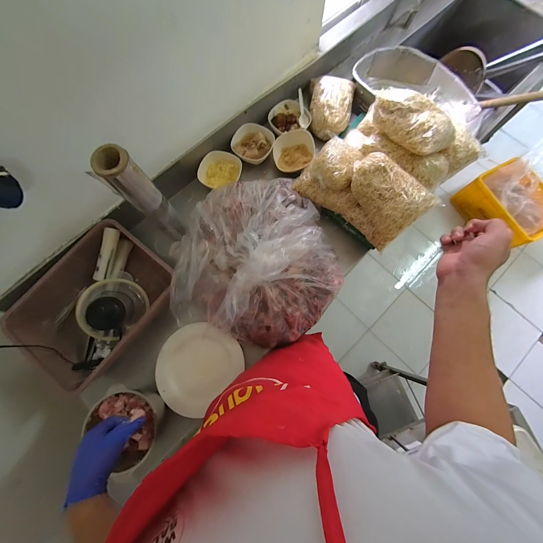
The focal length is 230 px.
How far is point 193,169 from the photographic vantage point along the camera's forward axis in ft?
2.567

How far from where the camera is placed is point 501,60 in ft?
3.586

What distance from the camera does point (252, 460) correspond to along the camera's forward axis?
241mm

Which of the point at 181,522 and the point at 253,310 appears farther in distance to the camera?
the point at 253,310

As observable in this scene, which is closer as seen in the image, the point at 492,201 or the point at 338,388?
the point at 338,388

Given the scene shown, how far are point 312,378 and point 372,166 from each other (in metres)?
0.521

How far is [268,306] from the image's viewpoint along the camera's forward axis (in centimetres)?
61.9

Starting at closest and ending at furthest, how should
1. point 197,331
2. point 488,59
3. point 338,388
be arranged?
point 338,388
point 197,331
point 488,59

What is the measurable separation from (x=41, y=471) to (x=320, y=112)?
60.09 inches

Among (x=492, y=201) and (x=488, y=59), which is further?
(x=492, y=201)

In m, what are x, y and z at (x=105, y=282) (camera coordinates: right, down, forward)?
(-0.477, 0.032, 0.661)

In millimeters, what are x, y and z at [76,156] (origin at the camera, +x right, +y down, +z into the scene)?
(-431, -254, 511)

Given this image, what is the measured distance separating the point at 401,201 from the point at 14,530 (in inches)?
58.82

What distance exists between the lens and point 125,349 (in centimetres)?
66.5

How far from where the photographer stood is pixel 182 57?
1.888 ft

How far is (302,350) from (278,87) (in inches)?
33.04

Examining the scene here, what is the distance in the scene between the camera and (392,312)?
1.455 metres

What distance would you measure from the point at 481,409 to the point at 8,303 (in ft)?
3.450

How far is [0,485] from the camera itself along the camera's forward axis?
2.409ft

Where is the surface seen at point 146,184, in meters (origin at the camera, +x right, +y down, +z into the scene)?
(-0.271, -0.188, 0.499)

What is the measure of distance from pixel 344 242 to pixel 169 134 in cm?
61.7

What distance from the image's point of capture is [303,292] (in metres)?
0.647

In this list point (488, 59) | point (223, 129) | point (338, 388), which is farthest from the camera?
point (488, 59)
